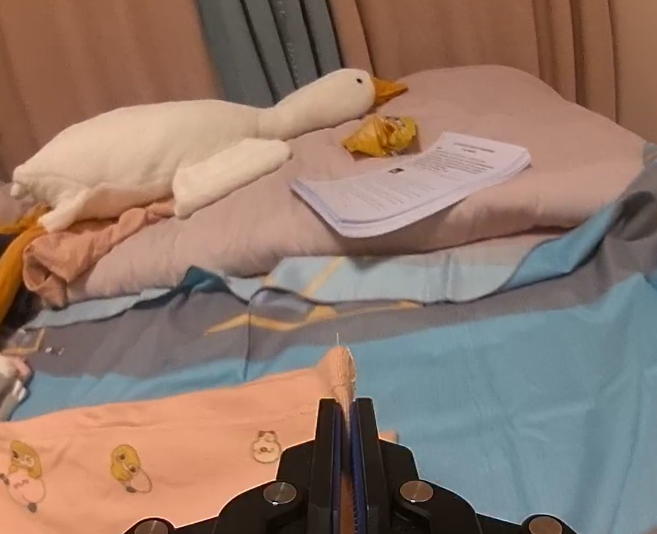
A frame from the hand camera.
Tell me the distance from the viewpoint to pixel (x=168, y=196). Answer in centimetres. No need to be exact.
72
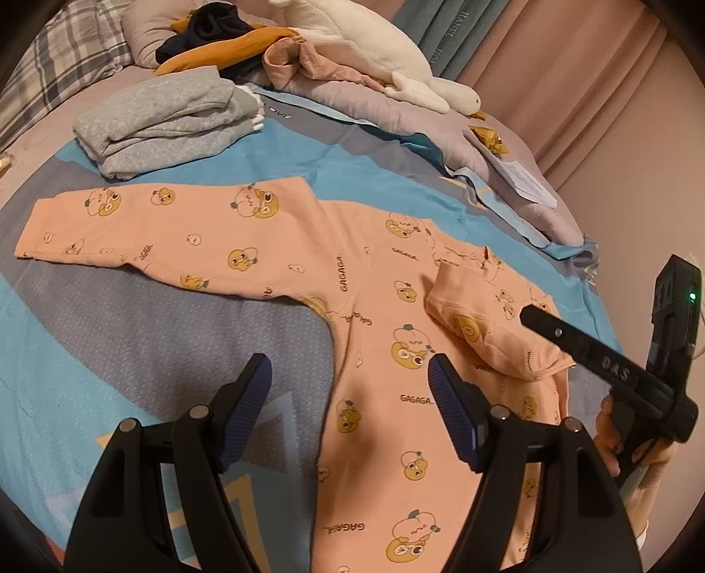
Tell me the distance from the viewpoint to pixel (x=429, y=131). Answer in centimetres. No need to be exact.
48
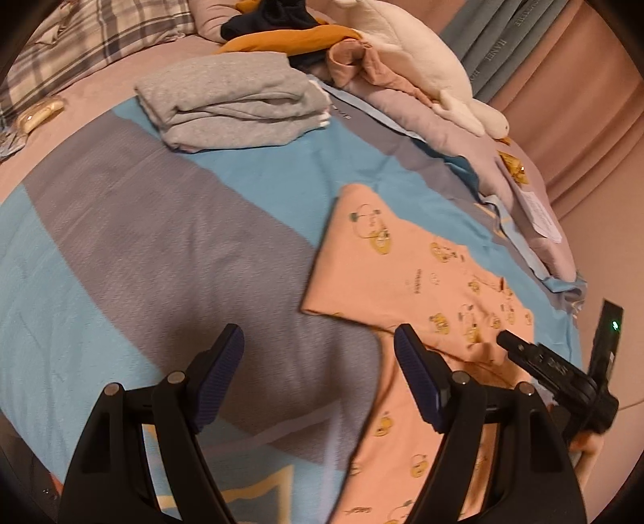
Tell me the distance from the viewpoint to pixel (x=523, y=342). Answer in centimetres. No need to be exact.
18
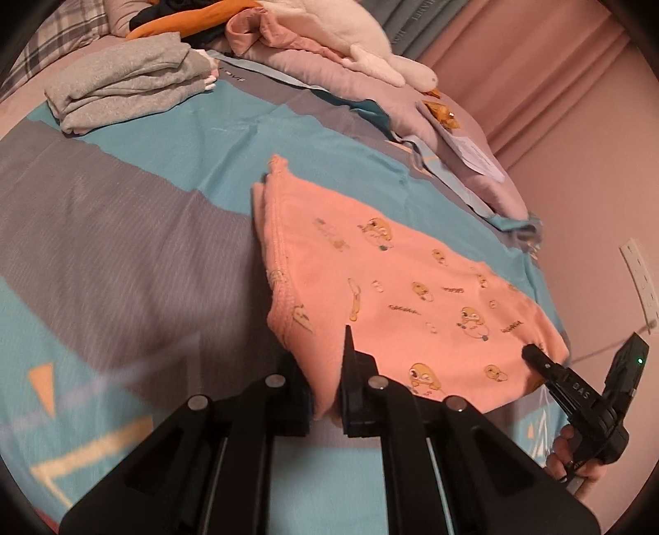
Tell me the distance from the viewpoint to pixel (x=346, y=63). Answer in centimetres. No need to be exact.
47
